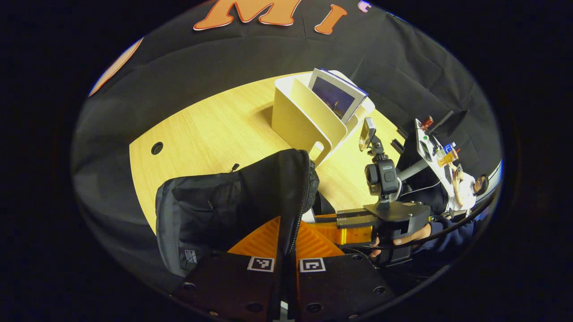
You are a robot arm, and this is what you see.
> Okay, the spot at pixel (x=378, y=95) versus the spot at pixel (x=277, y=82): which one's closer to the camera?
spot at pixel (x=277, y=82)
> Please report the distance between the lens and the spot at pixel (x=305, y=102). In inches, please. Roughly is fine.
15
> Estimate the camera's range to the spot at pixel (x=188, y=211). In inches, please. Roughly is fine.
10
